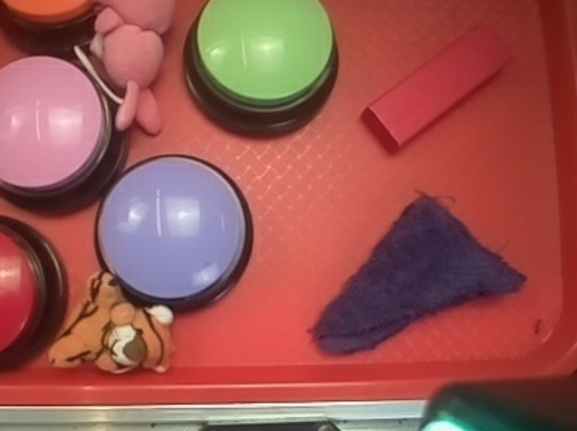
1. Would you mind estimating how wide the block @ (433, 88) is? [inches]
About 1.1 inches
